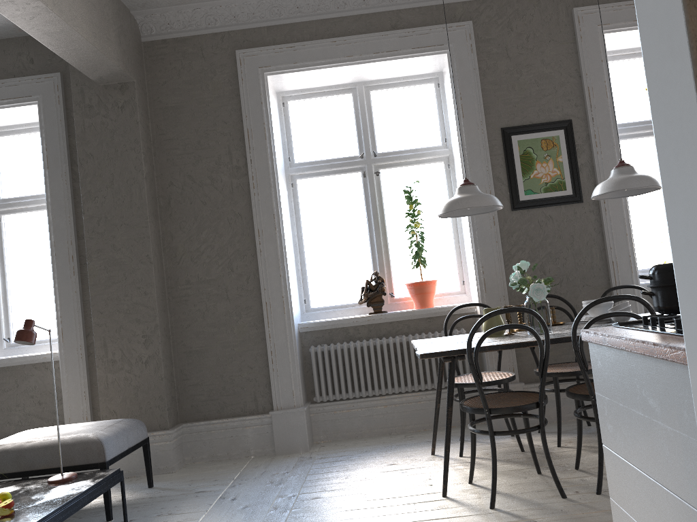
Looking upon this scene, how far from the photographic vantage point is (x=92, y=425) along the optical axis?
140 inches

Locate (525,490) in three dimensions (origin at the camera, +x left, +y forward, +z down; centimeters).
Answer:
(-74, 298, 113)

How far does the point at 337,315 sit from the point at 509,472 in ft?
6.29

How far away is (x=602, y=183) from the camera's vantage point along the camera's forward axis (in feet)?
11.2

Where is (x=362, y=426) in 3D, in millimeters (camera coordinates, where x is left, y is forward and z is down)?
(91, 4526, 1244)

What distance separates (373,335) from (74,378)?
7.20 ft

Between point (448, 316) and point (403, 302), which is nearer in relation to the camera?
point (448, 316)

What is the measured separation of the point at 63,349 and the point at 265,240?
5.45ft

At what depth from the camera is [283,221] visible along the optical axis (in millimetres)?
4440

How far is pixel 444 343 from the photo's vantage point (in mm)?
3412

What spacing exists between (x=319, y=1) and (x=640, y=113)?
567cm

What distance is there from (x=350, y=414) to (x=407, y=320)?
826 mm

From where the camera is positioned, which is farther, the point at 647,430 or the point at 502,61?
the point at 502,61

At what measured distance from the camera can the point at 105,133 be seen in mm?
4295

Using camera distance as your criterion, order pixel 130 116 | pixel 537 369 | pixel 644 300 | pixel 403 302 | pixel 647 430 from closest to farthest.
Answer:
pixel 647 430 < pixel 644 300 < pixel 537 369 < pixel 130 116 < pixel 403 302

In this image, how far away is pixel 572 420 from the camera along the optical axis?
4.26 metres

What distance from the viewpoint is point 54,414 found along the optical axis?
461 cm

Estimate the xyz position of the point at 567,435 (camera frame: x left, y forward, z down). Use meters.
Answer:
(-1.25, 3.89, 1.13)

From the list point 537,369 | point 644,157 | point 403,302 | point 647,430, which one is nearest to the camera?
point 647,430

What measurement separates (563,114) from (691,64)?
11.8 feet

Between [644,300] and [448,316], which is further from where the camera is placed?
[448,316]

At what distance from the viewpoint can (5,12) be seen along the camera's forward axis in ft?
10.6

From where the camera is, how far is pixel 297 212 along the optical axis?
4828 mm
